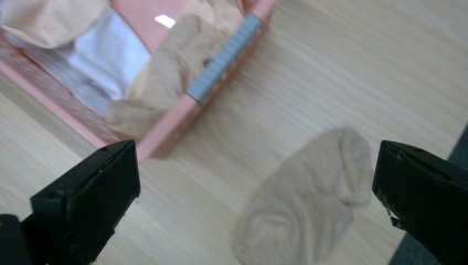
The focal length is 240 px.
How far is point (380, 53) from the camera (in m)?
0.26
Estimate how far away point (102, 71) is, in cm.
23.2
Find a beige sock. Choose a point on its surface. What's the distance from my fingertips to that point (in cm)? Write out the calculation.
Where the fingertips would meet: at (252, 146), depth ≈ 11.2 cm
Beige sock: at (299, 213), depth ≈ 22.8 cm
Ahead = object depth − fingertip depth = 22.8 − 11.2 = 11.6 cm
Right of the fingertips ≈ 5.4 cm
Down from the fingertips ≈ 7.1 cm
Straight-line distance = √(ahead² + right² + down²) = √(11.6² + 5.4² + 7.1²) = 14.6 cm
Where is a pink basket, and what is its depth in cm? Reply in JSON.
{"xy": [20, 69], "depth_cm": 19.1}
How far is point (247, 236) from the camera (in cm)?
22.5
